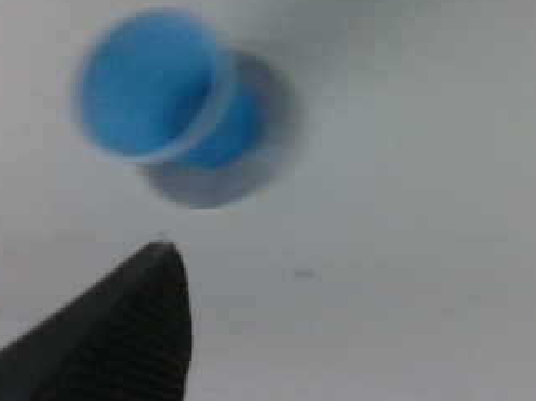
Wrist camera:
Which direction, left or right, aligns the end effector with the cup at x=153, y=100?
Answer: left
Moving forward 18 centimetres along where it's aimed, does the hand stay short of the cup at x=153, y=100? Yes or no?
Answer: yes
